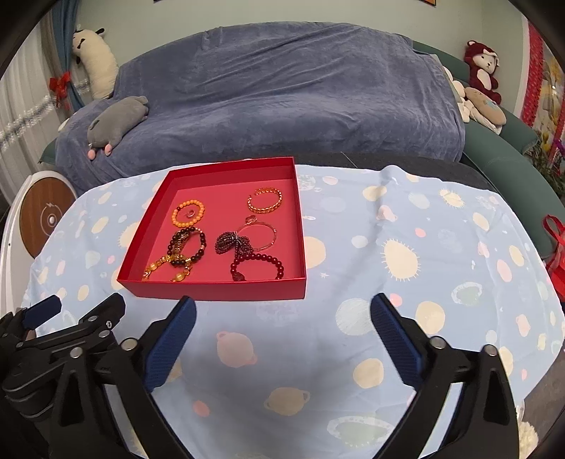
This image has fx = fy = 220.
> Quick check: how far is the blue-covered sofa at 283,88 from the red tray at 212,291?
1096 mm.
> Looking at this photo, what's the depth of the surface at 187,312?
92 mm.
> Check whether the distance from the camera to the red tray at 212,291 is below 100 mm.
Nope.
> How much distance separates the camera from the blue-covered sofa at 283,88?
943 mm.
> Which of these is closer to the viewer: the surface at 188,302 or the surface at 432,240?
The surface at 188,302.
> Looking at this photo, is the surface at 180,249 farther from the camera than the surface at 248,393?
Yep.
